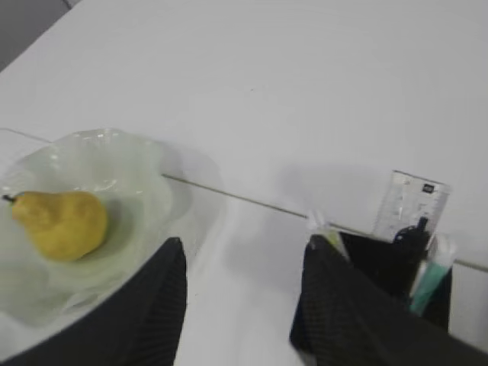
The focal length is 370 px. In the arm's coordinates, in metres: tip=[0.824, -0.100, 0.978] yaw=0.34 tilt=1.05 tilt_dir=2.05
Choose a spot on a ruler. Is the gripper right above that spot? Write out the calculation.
Ruler: at (414, 197)
Going straight down, the gripper lands at: (284, 323)
Gap right in the picture ≈ 0.077 m
Gap up in the picture ≈ 0.051 m
Picture right, in the arm's axes = (cos(yaw), sin(yaw)) = (cos(0.34), sin(0.34)) = (0.943, 0.333)
Picture up, in the arm's axes = (-sin(yaw), cos(yaw)) = (-0.333, 0.943)
Move = gap right × picture right + gap up × picture up = 0.077 × (0.943, 0.333) + 0.051 × (-0.333, 0.943) = (0.056, 0.074) m
Goal = tip + move = (0.824, -0.100) + (0.056, 0.074) = (0.880, -0.026) m
Length of the move = √(0.056² + 0.074²) = 0.093 m
Lined up (within 0.02 m)? 0.093 ≥ 0.02, so no
